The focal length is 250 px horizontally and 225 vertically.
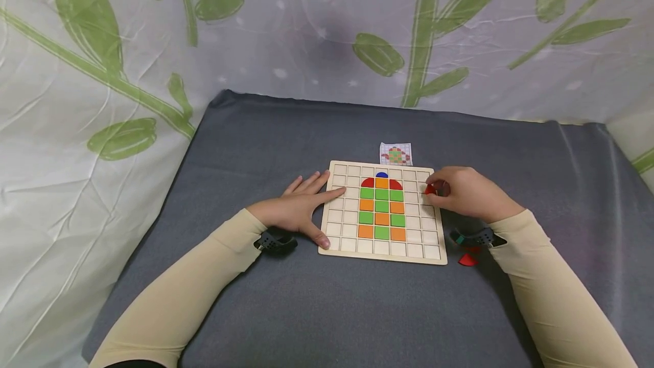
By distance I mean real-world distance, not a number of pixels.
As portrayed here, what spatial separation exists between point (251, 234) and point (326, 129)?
33.6cm

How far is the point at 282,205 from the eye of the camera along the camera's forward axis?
1.340 feet

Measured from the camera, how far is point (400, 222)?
0.463 meters

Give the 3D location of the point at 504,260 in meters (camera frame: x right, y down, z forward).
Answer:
(0.249, 0.123, 0.363)

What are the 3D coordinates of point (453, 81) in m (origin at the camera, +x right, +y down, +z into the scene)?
(0.256, -0.247, 0.533)

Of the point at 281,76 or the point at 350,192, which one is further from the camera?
the point at 281,76

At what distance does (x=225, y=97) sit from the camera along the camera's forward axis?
0.629 meters

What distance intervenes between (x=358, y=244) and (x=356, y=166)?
189mm

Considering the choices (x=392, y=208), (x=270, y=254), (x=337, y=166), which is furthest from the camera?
(x=337, y=166)

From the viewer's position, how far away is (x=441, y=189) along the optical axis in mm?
490

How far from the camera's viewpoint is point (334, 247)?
436 mm

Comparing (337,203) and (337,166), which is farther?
(337,166)

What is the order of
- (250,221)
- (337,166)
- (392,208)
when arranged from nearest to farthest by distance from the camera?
(250,221) → (392,208) → (337,166)

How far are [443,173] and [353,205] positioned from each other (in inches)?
6.87

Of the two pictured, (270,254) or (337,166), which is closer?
(270,254)

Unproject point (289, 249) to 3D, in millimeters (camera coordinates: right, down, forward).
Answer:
(-77, 122, 421)

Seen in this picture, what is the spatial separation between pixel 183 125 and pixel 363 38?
1.289 ft

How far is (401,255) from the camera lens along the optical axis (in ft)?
1.414

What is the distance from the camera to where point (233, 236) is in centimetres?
35.9

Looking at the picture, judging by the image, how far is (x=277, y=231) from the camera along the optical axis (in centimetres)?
42.1

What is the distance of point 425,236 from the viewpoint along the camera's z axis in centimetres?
45.3

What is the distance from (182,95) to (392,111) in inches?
18.52

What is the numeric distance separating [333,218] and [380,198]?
0.105m
